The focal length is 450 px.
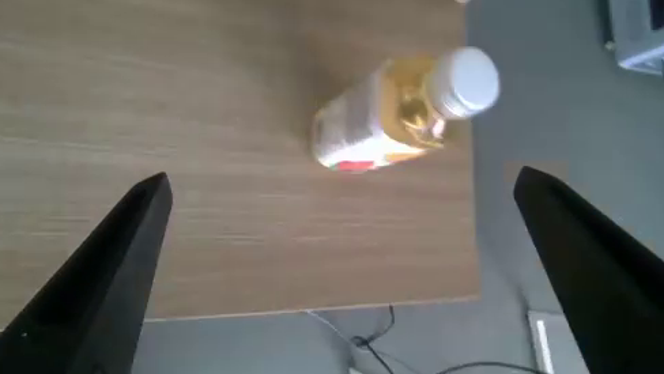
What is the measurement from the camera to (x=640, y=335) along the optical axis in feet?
0.253

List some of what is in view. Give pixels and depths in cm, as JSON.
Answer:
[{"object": "drink bottle", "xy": [396, 114], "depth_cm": 30.6}, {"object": "counter", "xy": [144, 127], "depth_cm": 34.9}]

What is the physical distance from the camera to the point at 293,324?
1161 millimetres

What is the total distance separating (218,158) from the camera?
1.228ft

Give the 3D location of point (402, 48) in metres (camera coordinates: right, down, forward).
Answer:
(0.074, -0.149, 0.486)

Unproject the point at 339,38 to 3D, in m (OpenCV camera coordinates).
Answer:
(0.007, -0.149, 0.451)

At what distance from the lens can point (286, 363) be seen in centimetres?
113.6

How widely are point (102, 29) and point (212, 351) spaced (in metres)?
0.893

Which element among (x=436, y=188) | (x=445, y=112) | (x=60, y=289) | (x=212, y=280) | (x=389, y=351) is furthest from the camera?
(x=389, y=351)

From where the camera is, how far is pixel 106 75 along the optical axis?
0.342 meters

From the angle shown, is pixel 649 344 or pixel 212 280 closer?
pixel 649 344

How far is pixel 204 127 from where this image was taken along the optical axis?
373 millimetres

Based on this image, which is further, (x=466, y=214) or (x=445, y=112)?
(x=466, y=214)

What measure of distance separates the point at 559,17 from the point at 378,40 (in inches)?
71.43

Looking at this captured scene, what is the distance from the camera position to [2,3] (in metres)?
0.315

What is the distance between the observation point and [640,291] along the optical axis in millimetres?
82

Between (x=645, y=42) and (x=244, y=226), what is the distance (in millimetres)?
2001

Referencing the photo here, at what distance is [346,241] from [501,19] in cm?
164.3
